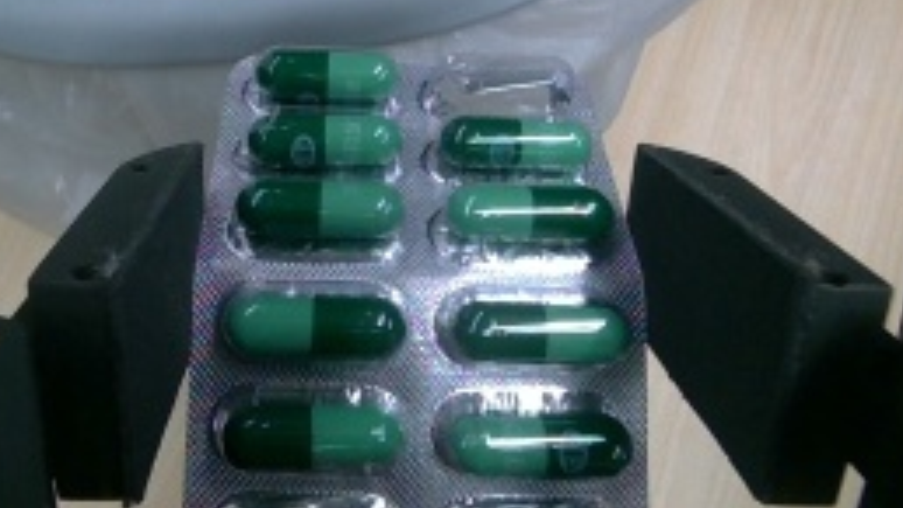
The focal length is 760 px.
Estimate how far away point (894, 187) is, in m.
0.377
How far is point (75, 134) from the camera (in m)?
0.186
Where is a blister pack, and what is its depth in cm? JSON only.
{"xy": [414, 429], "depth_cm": 7.7}
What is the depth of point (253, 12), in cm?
15.3
